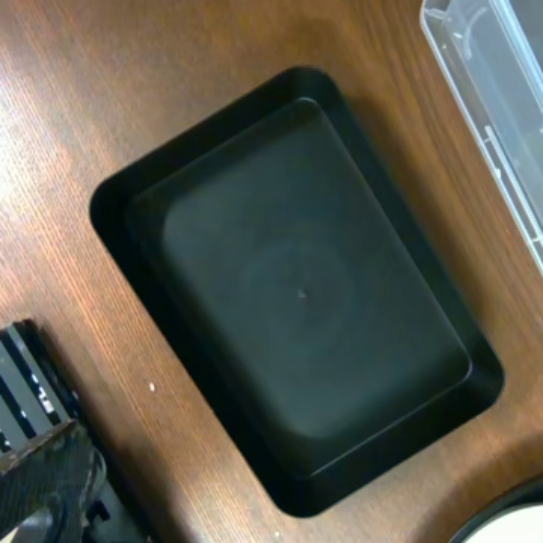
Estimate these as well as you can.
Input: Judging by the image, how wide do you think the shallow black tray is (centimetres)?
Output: 19.6
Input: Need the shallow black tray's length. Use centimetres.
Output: 28.0
